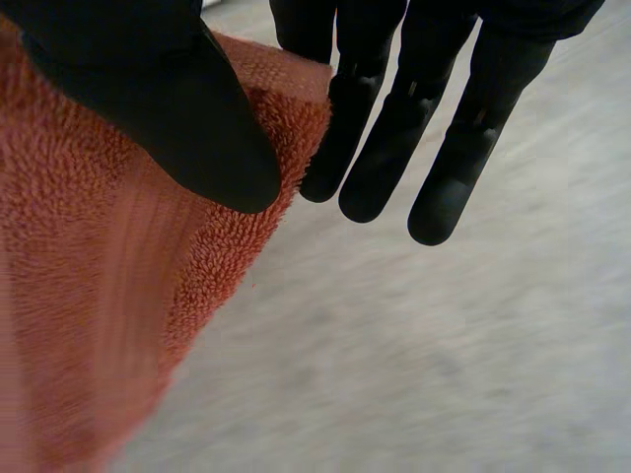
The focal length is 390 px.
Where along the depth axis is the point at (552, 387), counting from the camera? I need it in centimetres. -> 50.9 cm or so.
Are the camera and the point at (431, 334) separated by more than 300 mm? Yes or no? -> Yes
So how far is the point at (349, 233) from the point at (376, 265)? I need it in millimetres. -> About 68 mm apart.
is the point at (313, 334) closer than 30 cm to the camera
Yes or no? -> No
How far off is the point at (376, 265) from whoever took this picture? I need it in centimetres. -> 59.2 cm from the camera.
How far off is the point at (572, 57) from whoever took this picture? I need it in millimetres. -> The camera is 761 mm from the point at (572, 57).
